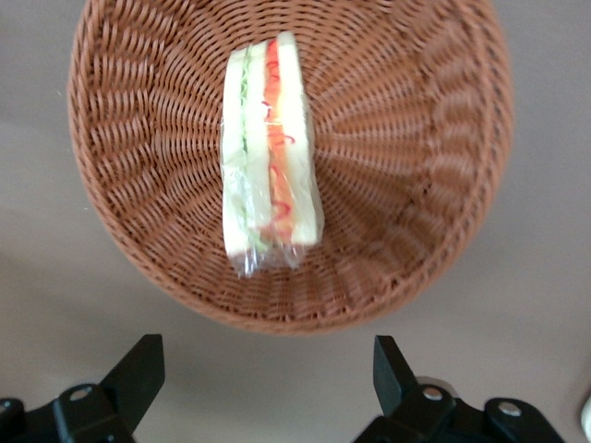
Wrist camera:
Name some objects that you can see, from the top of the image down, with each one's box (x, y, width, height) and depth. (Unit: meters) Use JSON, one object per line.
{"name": "brown wicker basket", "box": [69, 0, 444, 334], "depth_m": 0.260}
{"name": "wrapped sandwich", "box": [221, 32, 102, 244], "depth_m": 0.186}

